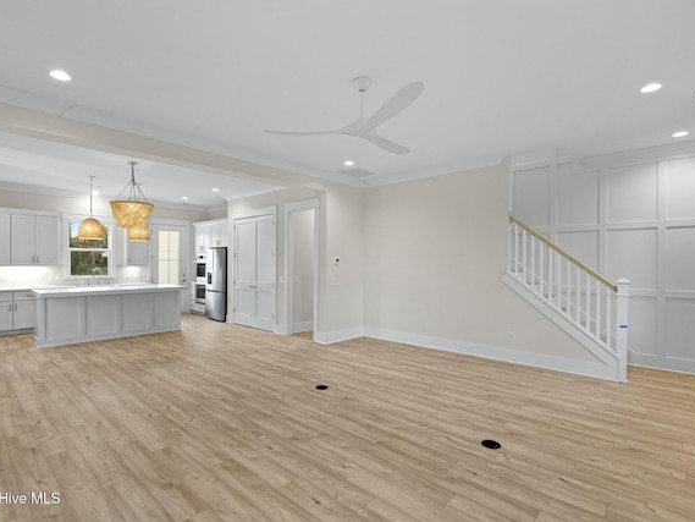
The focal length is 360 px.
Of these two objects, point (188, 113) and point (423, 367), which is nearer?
point (188, 113)

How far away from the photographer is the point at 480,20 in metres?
2.24

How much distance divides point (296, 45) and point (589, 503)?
11.1 ft

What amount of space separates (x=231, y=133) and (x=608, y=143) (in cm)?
464

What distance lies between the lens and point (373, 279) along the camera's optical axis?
6617 mm

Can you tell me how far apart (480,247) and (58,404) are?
535 centimetres

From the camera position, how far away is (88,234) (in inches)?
225

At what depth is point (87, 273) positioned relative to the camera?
7.89 m

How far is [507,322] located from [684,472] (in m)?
2.69

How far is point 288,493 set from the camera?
2.16 metres

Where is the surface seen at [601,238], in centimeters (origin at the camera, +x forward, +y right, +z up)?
(516, 357, 31)

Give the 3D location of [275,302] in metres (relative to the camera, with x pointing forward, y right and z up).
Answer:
(6.99, -1.40, -0.81)

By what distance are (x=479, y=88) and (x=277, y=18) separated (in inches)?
71.1

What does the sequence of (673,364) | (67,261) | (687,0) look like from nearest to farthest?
(687,0) < (673,364) < (67,261)

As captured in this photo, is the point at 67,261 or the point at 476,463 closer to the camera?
the point at 476,463

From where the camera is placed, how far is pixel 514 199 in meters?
5.87

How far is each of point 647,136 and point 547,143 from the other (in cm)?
108

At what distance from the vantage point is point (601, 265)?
5167mm

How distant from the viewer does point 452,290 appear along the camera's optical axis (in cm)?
561

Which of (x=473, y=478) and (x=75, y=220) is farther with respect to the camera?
(x=75, y=220)

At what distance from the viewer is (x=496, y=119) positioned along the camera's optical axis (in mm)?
3797

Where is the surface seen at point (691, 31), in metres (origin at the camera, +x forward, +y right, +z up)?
(2.38, 2.22, 1.48)

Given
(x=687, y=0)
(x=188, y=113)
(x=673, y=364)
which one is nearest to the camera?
(x=687, y=0)
